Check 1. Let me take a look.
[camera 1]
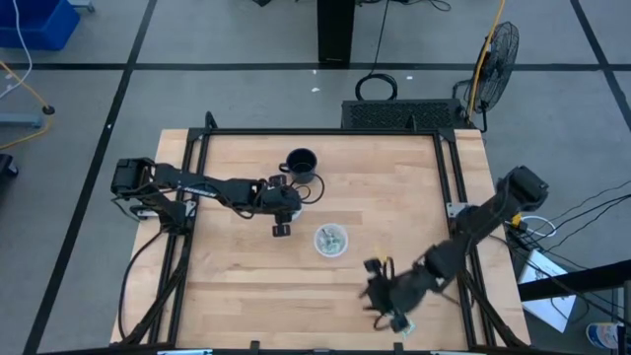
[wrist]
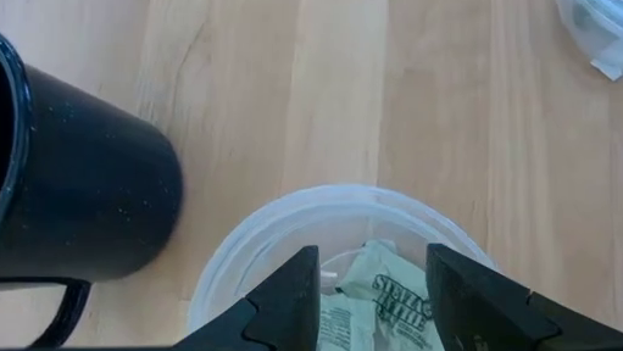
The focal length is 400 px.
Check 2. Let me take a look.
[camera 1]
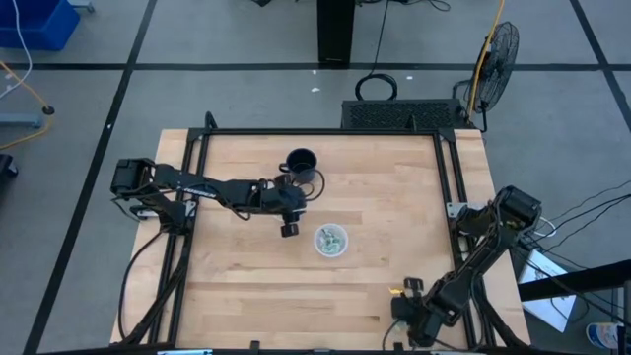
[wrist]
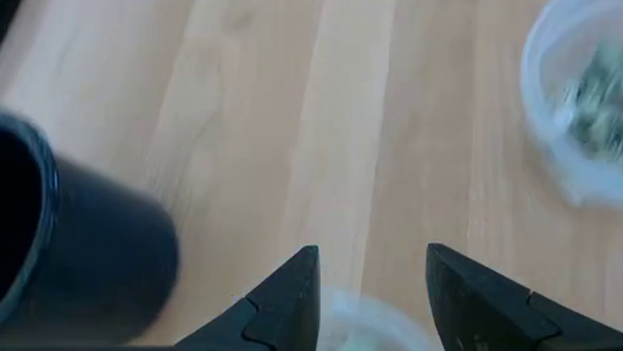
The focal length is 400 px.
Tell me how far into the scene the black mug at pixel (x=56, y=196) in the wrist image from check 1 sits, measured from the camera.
Approx. 0.137 meters
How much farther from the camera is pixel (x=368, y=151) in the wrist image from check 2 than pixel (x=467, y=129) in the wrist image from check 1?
0.044 meters
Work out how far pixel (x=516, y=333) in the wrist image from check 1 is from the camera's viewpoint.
Approx. 0.060 meters
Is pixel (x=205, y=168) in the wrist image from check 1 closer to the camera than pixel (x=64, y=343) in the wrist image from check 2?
No
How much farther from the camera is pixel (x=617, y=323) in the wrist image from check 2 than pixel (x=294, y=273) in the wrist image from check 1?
0.069 meters
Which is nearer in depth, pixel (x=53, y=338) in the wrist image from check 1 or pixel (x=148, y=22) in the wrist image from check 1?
Pixel (x=53, y=338) in the wrist image from check 1
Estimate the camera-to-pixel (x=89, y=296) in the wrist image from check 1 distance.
Approx. 0.212 meters
